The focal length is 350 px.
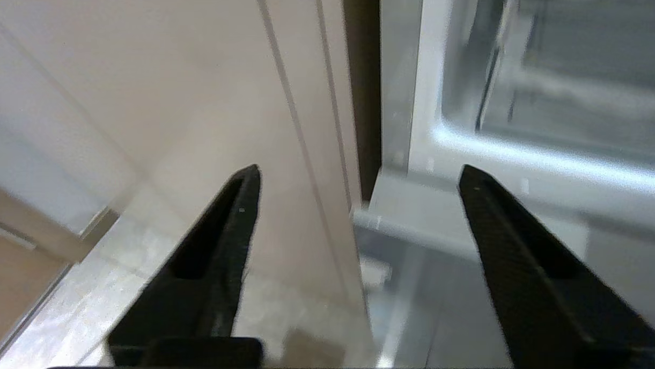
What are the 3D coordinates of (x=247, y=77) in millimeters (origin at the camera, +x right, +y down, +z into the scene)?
(-78, -104, 338)

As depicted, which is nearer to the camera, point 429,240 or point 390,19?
point 390,19

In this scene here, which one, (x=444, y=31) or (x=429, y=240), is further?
(x=429, y=240)

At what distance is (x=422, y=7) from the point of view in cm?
19.3

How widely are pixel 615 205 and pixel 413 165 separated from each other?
0.151 meters

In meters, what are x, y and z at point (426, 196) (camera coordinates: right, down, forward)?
(0.089, 0.011, 0.313)

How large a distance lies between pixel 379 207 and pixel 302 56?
0.477 ft

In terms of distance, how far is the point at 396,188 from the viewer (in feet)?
1.058

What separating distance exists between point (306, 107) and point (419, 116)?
0.120m

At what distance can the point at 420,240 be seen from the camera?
0.294 meters

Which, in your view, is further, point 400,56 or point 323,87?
point 323,87

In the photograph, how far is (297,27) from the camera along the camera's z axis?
26.4 cm

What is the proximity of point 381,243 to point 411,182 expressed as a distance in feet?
0.206

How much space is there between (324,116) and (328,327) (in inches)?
29.80

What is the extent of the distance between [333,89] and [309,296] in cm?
80.4

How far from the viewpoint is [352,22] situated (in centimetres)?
25.9

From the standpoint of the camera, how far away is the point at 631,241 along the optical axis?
0.863ft

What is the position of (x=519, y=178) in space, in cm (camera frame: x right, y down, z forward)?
(15.2, -0.5, 27.3)

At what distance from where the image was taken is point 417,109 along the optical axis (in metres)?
0.257

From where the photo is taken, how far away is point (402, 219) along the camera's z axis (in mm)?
304

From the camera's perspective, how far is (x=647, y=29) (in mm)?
266
